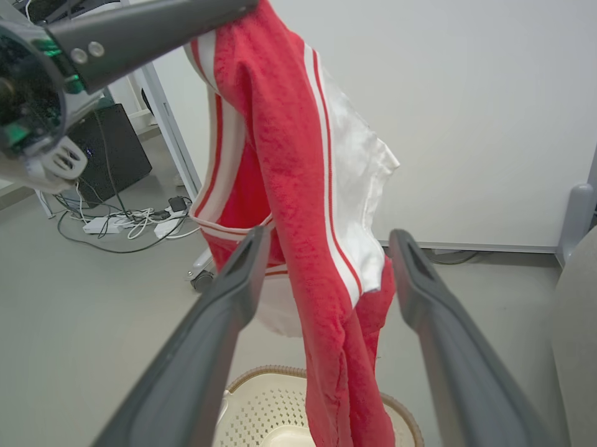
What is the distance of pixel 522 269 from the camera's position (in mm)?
699

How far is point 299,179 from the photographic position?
0.124 m

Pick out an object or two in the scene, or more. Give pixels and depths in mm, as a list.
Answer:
- hanging garment [303,205]: 122 mm

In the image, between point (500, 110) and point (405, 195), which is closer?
point (500, 110)

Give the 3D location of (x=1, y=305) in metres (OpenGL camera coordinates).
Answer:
(-1.027, -0.286, -1.110)

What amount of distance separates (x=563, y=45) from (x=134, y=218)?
159.2 cm

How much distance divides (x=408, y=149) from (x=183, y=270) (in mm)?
788

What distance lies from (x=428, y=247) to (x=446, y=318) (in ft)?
2.483

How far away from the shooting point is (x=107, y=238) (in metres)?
1.375

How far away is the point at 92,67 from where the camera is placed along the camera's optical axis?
3.97 inches

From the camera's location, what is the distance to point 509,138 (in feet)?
1.812

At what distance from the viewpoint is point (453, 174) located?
0.635m

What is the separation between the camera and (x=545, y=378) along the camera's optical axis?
0.483m

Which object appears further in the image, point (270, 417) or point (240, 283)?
point (270, 417)

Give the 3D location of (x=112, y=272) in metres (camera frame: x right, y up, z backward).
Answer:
(-0.646, -0.170, -1.122)

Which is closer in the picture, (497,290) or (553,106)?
(553,106)

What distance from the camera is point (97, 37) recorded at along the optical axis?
3.87 inches

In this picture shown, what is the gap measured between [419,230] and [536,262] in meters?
0.312
